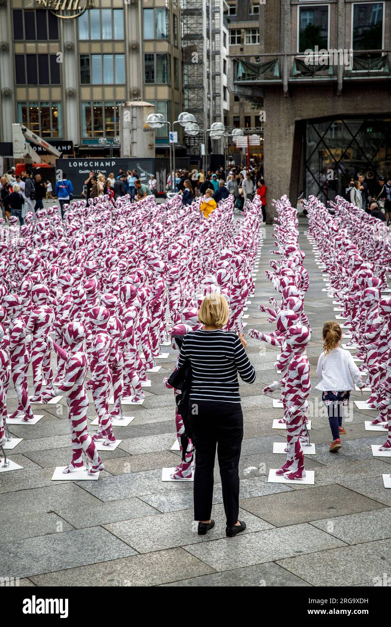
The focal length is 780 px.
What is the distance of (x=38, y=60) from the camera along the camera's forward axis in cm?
6378

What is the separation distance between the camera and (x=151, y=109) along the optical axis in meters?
41.9

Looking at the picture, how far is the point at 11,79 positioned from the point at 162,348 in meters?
56.6

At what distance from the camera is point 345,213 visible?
23250 mm

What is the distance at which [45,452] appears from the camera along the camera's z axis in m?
8.20

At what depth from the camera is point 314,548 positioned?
5969mm

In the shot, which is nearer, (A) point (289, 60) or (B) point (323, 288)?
(B) point (323, 288)

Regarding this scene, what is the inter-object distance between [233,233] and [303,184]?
1412cm

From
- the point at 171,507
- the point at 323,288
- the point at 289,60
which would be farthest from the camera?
the point at 289,60

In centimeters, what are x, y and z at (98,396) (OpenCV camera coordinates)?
(-104, 89, 838)

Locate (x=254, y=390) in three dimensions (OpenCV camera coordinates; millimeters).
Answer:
(776, 1020, 10336)

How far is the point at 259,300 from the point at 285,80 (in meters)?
16.1

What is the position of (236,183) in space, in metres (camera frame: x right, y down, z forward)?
(1.90, -5.99, 36.06)

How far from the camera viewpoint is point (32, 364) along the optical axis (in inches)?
403

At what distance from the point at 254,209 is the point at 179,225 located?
18.5ft

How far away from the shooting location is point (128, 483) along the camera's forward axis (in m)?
7.33

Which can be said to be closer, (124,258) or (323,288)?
(124,258)

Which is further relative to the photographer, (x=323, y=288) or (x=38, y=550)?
(x=323, y=288)

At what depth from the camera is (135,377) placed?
988 cm

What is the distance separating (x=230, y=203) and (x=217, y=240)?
6.53 meters

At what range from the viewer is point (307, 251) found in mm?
25141

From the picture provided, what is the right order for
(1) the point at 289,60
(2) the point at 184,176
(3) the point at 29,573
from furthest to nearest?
(2) the point at 184,176
(1) the point at 289,60
(3) the point at 29,573

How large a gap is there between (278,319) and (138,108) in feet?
116
